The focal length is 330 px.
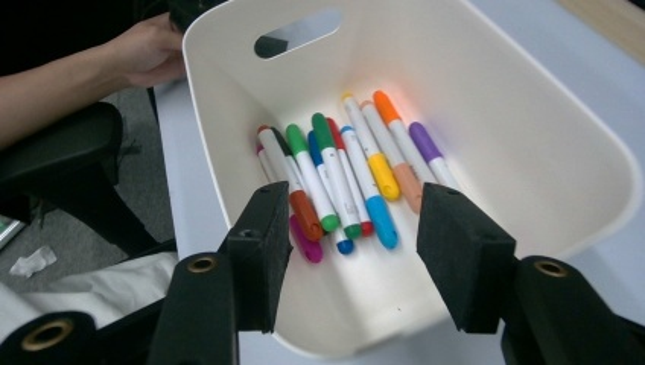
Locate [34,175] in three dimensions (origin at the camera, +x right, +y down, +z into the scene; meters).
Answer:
(-0.313, -0.009, 0.357)

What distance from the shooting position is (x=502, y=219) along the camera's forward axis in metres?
0.259

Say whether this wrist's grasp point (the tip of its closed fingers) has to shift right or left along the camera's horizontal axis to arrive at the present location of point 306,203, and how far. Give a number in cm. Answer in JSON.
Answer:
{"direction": "left", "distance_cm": 2.2}

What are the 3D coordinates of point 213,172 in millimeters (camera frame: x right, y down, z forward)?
(-55, -6, 169)

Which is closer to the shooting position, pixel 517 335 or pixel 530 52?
pixel 517 335

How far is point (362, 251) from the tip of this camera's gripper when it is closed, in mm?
177

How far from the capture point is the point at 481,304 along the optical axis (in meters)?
0.075

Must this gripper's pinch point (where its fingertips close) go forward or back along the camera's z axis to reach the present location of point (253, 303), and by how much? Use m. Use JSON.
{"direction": "back", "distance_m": 0.036}

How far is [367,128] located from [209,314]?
0.293m

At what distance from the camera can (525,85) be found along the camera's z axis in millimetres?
188

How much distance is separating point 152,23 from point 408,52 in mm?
270

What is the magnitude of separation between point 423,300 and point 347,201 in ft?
0.323

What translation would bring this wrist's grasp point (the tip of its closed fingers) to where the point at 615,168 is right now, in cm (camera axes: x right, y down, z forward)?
(12.2, -1.5, 3.4)

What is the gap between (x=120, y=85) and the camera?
38.1 cm

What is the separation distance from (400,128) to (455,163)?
0.061 meters

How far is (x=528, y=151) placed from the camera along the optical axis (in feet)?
0.679

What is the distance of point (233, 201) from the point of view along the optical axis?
17.9 cm

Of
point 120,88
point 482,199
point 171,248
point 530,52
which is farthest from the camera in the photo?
point 171,248

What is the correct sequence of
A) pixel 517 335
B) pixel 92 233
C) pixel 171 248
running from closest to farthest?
pixel 517 335
pixel 171 248
pixel 92 233

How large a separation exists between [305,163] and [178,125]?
0.184 metres

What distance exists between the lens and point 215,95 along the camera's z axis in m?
0.256

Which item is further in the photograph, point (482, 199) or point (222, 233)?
point (222, 233)

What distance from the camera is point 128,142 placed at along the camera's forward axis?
1.337 metres

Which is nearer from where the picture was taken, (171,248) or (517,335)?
(517,335)

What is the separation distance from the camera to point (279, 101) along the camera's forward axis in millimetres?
337

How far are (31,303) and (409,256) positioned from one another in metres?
0.383

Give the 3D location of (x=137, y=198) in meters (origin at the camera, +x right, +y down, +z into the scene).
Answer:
(-0.669, 0.053, 1.195)
